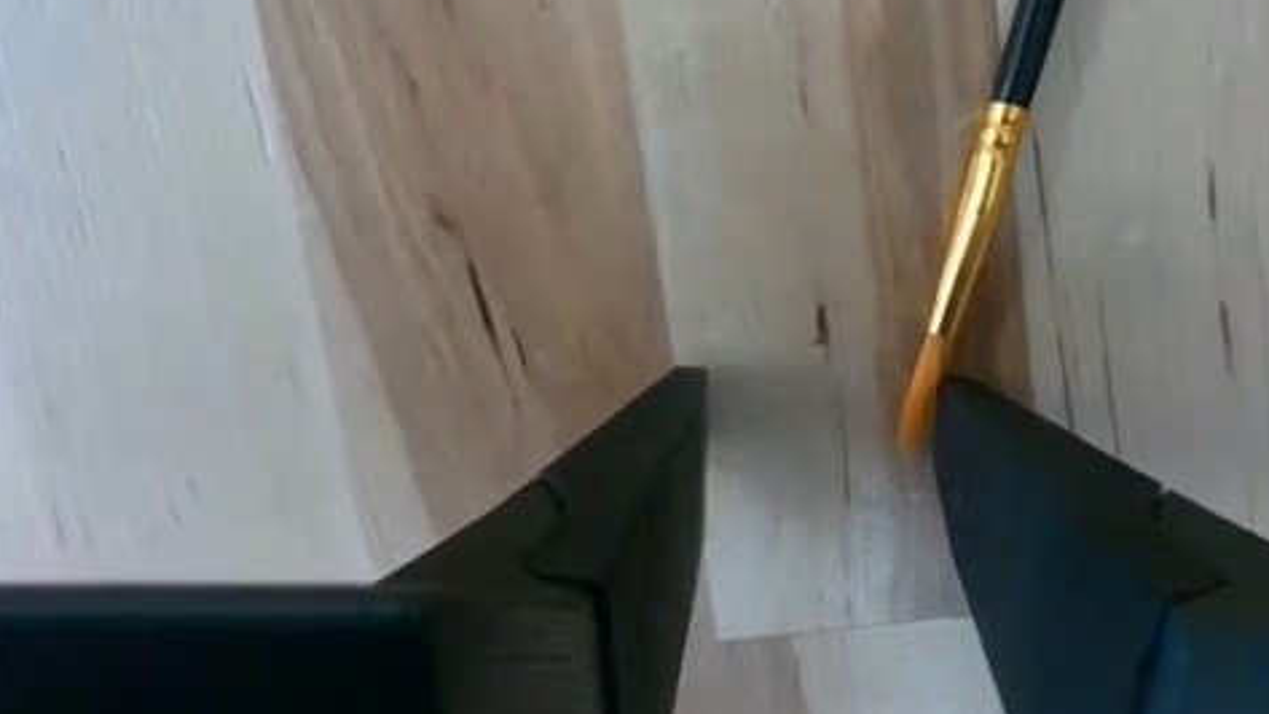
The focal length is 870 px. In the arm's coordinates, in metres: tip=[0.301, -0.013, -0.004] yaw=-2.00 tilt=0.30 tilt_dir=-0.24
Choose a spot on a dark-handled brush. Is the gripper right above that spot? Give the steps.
Dark-handled brush: at (1034, 4)
Where the gripper would land: (828, 427)
Error right in the image ≈ 0.020 m
Error up in the image ≈ 0.048 m
Image right, in the arm's axes = (cos(yaw), sin(yaw)) = (cos(-2.00), sin(-2.00)) = (-0.416, -0.909)
Image up, in the arm's axes = (-sin(yaw), cos(yaw)) = (0.909, -0.416)
Move = error right × image right + error up × image up = 0.020 × (-0.416, -0.909) + 0.048 × (0.909, -0.416) = (0.035, -0.038) m
Target = tip + move = (0.301, -0.013) + (0.035, -0.038) = (0.336, -0.051) m
Length of the move = √(0.035² + (-0.038)²) = 0.052 m
Lined up (within 0.02 m)? 0.052 ≥ 0.02, so no
